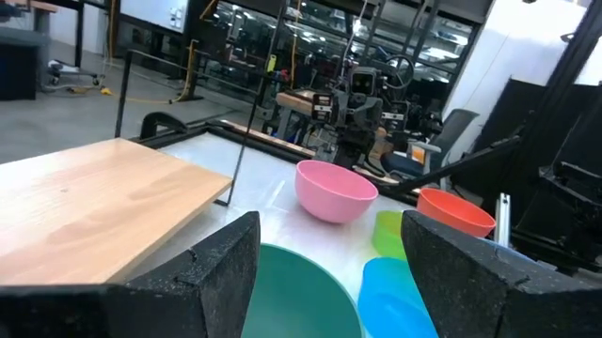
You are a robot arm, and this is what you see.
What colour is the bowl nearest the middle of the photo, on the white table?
The bowl is pink.

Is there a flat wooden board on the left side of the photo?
Yes, there is.

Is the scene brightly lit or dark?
Brightly lit

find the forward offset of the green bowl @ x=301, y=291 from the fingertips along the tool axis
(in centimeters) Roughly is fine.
14

